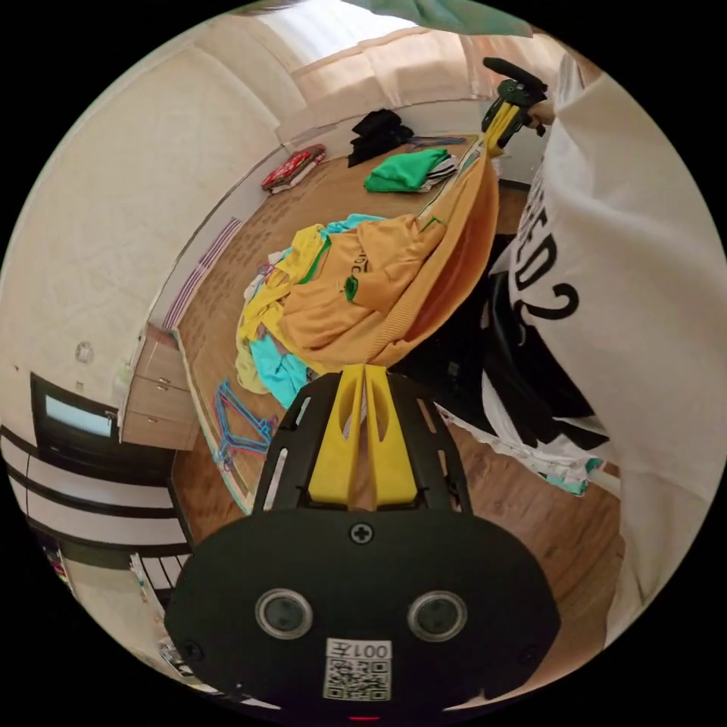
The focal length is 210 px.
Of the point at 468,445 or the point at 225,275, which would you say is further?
the point at 225,275

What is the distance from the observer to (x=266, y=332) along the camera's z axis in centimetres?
68.6

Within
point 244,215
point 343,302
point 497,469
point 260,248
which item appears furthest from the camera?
point 244,215

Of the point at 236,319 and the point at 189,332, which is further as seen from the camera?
the point at 189,332

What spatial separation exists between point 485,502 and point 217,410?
1249 millimetres

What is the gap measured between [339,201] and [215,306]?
101.5 centimetres

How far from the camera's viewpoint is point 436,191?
0.652m

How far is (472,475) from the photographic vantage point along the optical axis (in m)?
0.826

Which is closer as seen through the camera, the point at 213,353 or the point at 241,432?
the point at 241,432

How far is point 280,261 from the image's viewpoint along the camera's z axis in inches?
31.36

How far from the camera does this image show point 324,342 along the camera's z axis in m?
0.543

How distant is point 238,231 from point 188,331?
1.048 m

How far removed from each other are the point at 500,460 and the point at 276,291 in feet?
3.838

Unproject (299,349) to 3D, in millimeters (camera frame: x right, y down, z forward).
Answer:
(-186, -53, 557)

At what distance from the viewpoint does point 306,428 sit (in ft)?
0.267

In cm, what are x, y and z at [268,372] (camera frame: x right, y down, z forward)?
(-31.4, 1.0, 62.6)

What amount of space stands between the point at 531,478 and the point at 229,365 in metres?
1.454

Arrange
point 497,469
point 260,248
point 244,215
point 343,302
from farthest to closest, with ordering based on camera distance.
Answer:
point 244,215 → point 260,248 → point 497,469 → point 343,302

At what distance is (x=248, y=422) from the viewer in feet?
2.173

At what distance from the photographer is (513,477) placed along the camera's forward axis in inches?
29.68

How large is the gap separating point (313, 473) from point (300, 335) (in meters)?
0.536

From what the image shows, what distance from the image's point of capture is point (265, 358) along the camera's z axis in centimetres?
66.4

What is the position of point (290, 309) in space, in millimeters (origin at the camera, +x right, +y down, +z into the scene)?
(-246, -188, 631)
